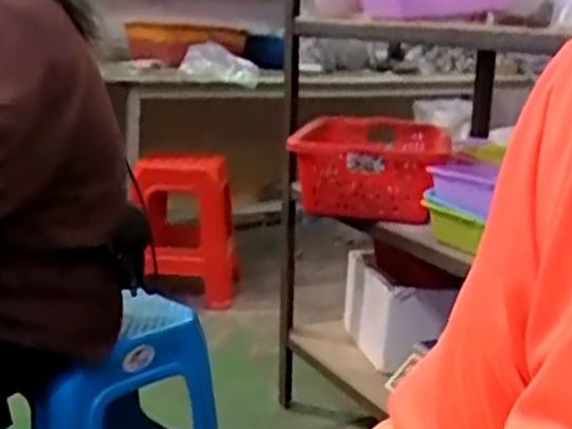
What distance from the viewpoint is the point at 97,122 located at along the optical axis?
0.977 m

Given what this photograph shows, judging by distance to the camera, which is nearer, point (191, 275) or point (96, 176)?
point (96, 176)

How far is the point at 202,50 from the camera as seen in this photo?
84.75 inches

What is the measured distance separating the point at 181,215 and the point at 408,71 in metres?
0.982

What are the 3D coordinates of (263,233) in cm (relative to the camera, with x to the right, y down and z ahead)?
(-8.3, 7.0, 285.3)

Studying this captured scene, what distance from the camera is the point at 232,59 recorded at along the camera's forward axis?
2.279 meters

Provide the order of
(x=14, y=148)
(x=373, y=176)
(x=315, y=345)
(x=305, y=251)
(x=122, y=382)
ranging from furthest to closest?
(x=305, y=251), (x=315, y=345), (x=373, y=176), (x=122, y=382), (x=14, y=148)

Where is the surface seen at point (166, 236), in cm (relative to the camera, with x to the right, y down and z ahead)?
(-42.8, 8.0, 280.9)

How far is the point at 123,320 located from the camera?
118.9cm

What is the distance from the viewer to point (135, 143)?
2.078 meters

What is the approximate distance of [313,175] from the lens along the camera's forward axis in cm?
145.0

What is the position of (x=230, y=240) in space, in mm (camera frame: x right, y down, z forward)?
(-184, 88, 2577)

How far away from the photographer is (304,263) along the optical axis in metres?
2.731

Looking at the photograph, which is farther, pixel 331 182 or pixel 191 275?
pixel 191 275

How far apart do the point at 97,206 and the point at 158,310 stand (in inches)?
10.25

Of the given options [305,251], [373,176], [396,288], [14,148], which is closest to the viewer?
[14,148]

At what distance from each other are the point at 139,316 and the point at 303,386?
2.373ft

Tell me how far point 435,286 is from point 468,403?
4.571 feet

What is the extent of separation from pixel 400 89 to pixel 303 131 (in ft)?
4.401

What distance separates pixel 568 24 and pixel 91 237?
2.471ft

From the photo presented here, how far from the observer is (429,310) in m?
1.628

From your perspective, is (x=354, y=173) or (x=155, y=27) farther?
(x=155, y=27)

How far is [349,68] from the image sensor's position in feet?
8.866
